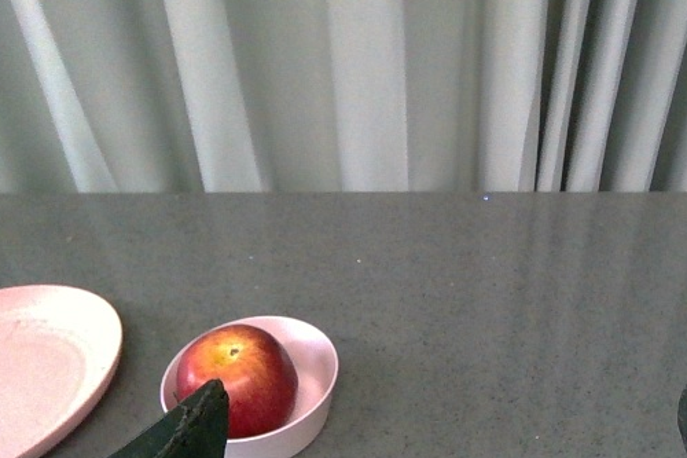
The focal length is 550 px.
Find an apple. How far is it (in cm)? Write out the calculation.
Location: (241, 355)
Opposite edges: (192, 343), (289, 415)
Apparent size = √((289 - 192)² + (415 - 343)²) = 121 px
Actual size ≈ 8.1 cm
Distance from the camera = focal length · actual size / apparent size = 550 · 8.1 / 121 = 36.8 cm
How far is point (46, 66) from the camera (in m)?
0.639
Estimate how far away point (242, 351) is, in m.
0.355
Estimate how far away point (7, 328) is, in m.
0.481
